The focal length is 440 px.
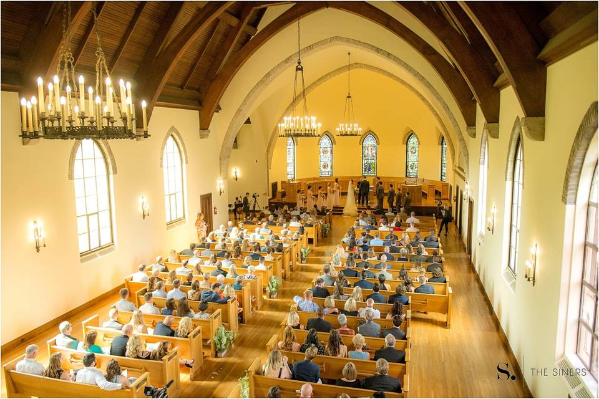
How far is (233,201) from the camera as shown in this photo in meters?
25.1

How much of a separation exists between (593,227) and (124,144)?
11.4 m

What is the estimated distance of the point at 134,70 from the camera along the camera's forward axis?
13.0 m

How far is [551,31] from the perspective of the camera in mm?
6621

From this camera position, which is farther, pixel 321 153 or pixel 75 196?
pixel 321 153

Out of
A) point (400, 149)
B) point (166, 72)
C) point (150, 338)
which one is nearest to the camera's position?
point (150, 338)

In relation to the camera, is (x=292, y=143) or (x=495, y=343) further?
(x=292, y=143)

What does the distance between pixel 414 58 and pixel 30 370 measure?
14568 mm

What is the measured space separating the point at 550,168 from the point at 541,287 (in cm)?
181

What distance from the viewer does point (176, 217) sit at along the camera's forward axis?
16.0 meters

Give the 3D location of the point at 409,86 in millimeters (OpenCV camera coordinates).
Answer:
(5203, -5381, 21016)

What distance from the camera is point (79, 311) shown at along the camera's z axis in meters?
10.9

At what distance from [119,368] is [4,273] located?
167 inches

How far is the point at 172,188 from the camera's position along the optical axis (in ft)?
51.3

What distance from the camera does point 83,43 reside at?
33.8 ft

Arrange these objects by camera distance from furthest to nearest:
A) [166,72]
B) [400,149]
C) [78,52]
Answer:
[400,149]
[166,72]
[78,52]

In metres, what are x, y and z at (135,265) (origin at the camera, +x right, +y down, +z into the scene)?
(-4.94, 2.00, 13.34)

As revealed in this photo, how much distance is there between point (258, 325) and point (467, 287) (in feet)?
20.7

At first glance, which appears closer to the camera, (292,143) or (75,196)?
(75,196)

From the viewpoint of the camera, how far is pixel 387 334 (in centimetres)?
766

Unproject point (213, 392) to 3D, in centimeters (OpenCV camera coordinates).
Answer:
(-147, 330, 756)

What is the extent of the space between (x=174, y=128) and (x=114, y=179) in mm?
3591

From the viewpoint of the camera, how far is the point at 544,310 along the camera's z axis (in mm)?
6508
